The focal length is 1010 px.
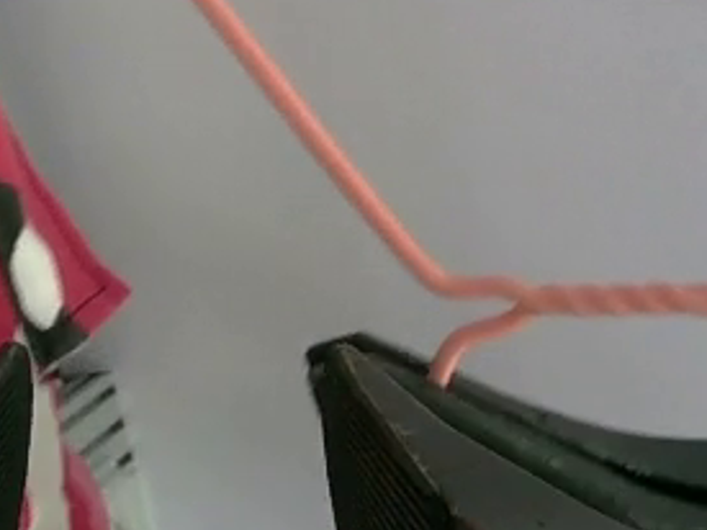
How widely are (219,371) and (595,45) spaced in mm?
363

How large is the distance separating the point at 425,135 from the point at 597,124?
11.0 centimetres

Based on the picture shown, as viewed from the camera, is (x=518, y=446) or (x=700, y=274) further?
(x=700, y=274)

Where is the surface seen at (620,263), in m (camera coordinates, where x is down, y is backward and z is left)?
(-0.001, -0.691, -0.171)

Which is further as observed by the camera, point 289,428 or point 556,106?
point 289,428

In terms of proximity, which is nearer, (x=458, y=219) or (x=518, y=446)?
(x=518, y=446)

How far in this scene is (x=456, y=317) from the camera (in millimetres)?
731

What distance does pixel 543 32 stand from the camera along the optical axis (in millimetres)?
663

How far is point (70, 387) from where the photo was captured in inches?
30.85

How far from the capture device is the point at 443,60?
0.68 meters

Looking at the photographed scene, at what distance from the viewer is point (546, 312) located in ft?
2.32

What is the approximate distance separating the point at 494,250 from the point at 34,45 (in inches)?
14.98

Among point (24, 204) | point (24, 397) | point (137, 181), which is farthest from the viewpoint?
point (137, 181)

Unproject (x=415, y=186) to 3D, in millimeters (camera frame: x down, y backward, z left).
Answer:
(-54, -712, -41)

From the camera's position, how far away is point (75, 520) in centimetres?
22.6

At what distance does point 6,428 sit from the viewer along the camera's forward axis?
0.12 m

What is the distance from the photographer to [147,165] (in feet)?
2.50

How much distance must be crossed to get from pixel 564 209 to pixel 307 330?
205 millimetres

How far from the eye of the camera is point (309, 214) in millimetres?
738

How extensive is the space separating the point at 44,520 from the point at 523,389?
21.53 inches

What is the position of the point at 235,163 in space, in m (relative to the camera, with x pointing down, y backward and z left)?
(-0.075, -0.742, 0.088)

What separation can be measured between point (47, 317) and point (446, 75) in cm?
49.7

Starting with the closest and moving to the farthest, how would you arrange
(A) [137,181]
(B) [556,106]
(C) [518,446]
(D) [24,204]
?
(C) [518,446] → (D) [24,204] → (B) [556,106] → (A) [137,181]
